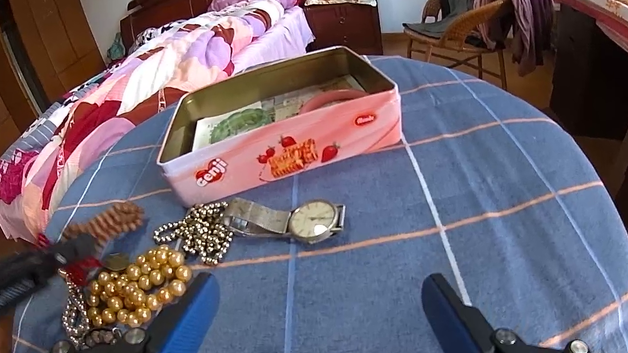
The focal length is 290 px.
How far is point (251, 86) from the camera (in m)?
0.315
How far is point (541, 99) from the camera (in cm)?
124.8
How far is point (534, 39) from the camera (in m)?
0.703
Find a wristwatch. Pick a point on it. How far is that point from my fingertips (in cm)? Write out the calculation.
Where the fingertips would meet: at (319, 279), depth ≈ 12.9 cm
Wristwatch: at (307, 225), depth ≈ 17.8 cm
Forward = object depth − fingertip depth = 17.8 − 12.9 = 4.9 cm
Right of the fingertips ≈ -0.7 cm
Down from the fingertips ≈ -2.1 cm
Straight-line distance = √(forward² + right² + down²) = √(4.9² + (-0.7)² + (-2.1)²) = 5.4 cm
